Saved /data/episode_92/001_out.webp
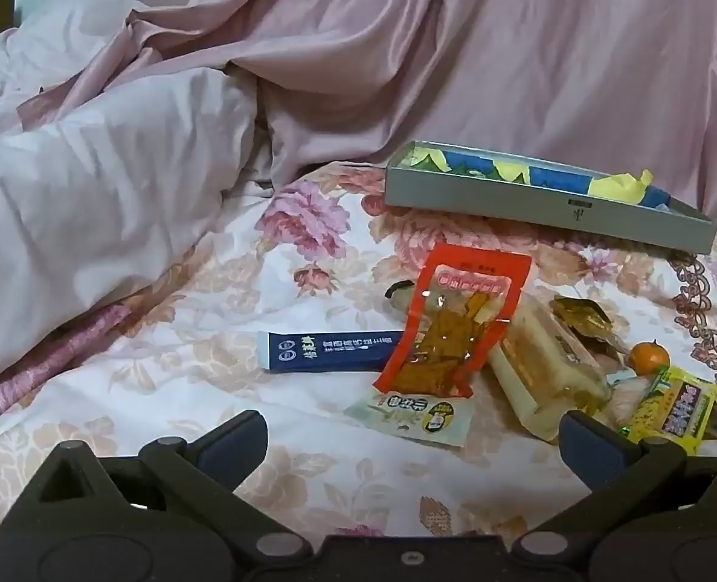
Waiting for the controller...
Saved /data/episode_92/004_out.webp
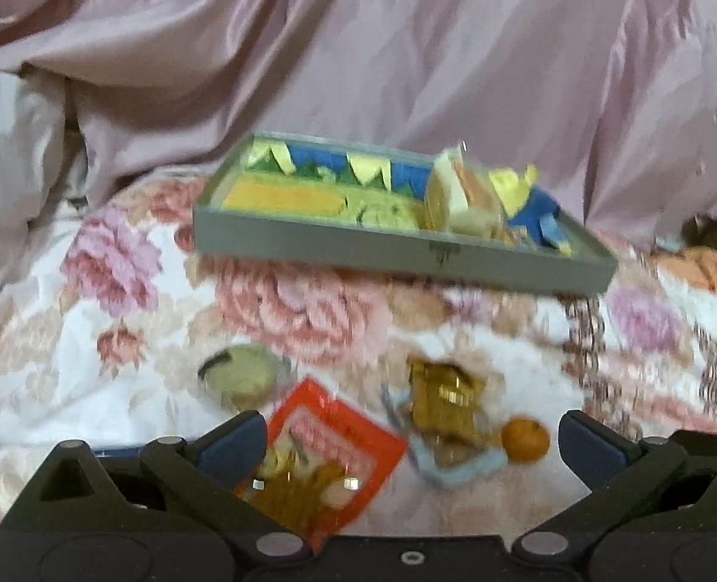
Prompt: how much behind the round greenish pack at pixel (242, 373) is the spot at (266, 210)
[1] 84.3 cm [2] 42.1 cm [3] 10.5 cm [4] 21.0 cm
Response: [3]

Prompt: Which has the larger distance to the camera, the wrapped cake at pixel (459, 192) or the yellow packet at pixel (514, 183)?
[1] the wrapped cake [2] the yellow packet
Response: [2]

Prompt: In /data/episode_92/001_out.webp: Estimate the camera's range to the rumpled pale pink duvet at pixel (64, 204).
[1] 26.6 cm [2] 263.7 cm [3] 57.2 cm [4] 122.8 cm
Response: [1]

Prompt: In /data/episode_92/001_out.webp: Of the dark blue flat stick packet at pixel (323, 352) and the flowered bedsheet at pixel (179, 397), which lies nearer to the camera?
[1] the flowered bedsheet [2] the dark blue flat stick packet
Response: [1]

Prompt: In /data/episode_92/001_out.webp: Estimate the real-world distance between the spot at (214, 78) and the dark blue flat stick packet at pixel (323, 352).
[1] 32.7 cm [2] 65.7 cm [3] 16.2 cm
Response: [1]

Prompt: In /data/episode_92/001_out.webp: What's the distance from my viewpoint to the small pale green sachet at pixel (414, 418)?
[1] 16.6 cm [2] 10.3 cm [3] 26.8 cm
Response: [3]

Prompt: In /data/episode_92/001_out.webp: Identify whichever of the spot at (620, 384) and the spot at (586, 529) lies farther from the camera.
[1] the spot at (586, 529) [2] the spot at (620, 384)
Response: [2]

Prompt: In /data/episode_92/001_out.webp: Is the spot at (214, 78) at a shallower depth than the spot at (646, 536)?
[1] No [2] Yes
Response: [1]

